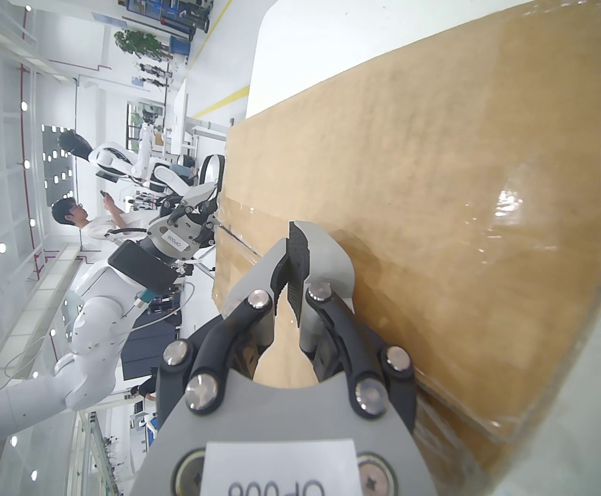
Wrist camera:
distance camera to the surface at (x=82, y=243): 256.2 inches
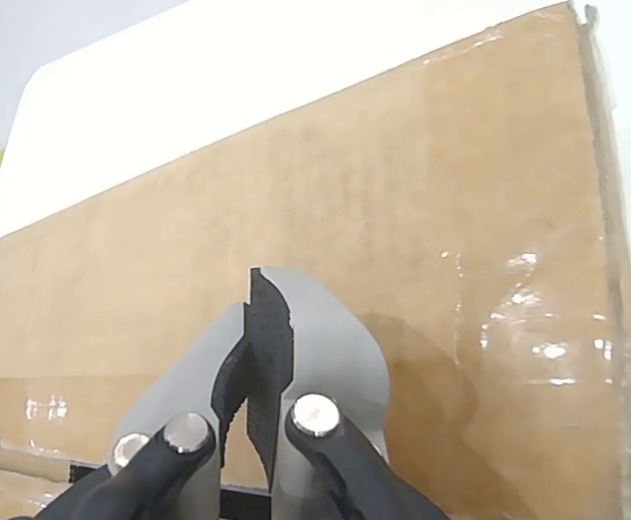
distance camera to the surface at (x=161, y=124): 18.9 inches
